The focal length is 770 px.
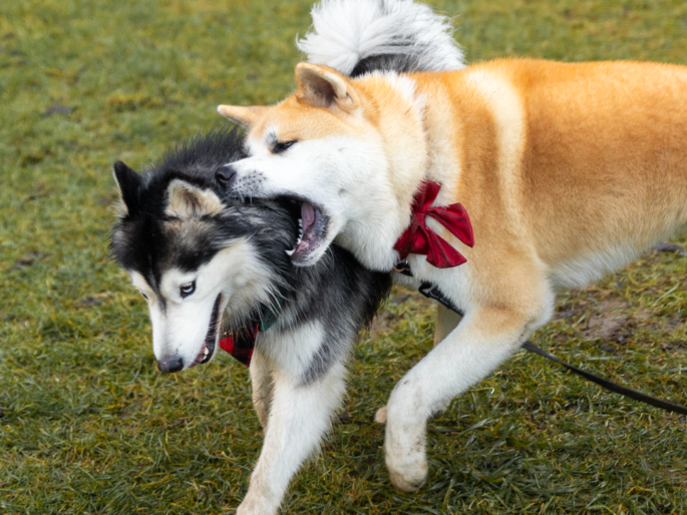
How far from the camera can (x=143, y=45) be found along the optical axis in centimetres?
755

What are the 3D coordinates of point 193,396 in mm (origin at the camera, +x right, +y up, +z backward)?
(-728, -674, -3763)

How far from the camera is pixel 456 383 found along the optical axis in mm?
2753

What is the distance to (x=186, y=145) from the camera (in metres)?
3.17

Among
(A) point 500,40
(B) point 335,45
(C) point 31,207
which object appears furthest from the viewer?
(A) point 500,40

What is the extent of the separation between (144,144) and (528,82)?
3851mm

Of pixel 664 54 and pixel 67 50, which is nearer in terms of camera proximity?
pixel 664 54

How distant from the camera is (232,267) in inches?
107

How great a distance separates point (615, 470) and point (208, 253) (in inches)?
71.8

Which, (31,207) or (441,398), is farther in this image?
(31,207)

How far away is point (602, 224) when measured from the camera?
2.80 meters

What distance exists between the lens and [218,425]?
3576mm

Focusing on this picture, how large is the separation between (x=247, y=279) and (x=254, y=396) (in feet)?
2.50

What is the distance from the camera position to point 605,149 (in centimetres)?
272

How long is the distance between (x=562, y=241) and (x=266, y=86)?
13.8 ft

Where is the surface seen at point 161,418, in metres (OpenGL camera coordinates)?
(-0.85, -0.75, -3.64)

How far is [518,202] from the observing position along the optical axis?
2823 millimetres

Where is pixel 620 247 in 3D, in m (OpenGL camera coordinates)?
(1.04, 0.04, -2.86)

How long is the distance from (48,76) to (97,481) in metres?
5.02

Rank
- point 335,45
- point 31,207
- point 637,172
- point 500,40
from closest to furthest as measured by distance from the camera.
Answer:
point 637,172
point 335,45
point 31,207
point 500,40

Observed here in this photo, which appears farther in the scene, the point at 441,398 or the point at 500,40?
the point at 500,40

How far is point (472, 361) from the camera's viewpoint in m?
2.74

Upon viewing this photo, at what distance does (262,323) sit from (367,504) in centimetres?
85
